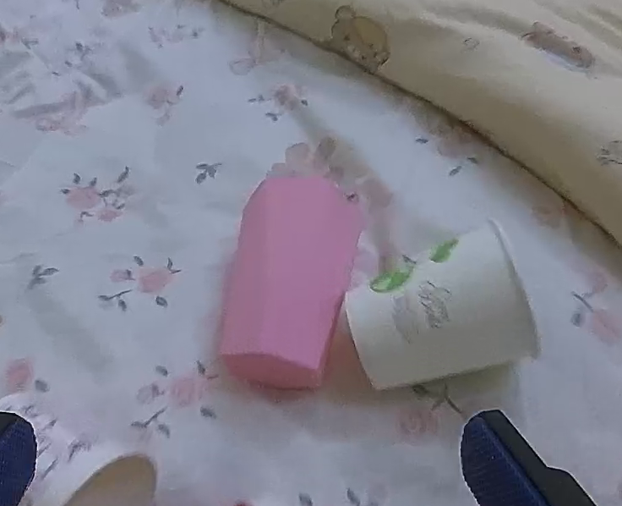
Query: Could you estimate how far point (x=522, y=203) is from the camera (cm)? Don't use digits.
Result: Thirty-two centimetres.
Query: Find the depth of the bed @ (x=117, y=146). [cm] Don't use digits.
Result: Thirty-six centimetres.
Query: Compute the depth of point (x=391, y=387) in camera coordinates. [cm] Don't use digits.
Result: Twenty-six centimetres.
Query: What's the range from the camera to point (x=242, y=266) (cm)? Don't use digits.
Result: Twenty-six centimetres.
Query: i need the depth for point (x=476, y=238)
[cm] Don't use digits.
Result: Twenty-three centimetres.
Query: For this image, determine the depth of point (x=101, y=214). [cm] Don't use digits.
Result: Thirty-three centimetres.
